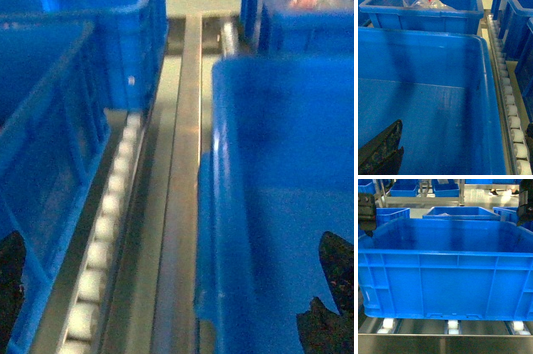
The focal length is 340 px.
The distance from the fingertips to the roller track @ (x=107, y=213) is 328 millimetres.
